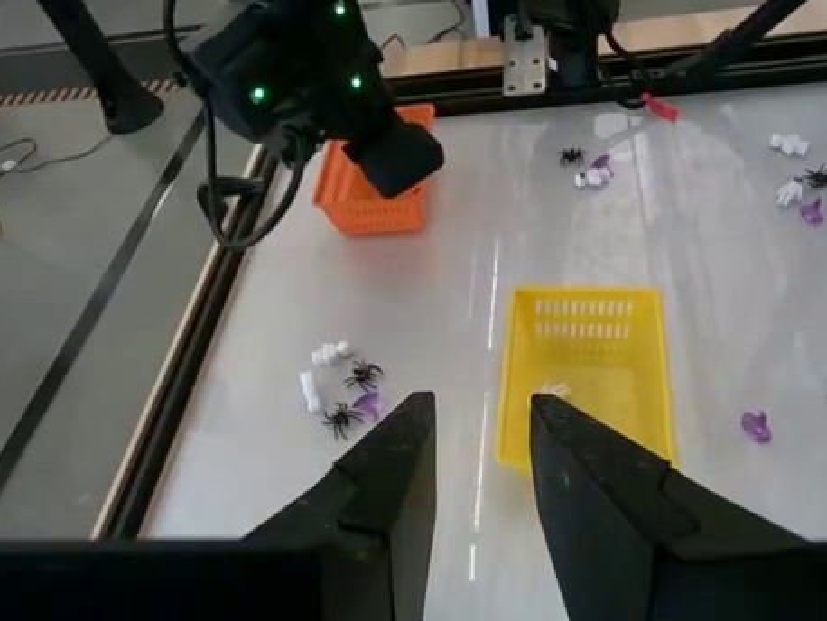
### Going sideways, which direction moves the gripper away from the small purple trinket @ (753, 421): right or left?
Left.

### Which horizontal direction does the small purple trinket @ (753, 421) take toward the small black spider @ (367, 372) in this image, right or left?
Left.

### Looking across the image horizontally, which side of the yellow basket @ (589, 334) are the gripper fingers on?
Left.

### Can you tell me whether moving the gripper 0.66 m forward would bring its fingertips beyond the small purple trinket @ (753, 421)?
Yes.

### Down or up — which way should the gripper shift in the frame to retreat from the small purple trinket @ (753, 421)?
Up.

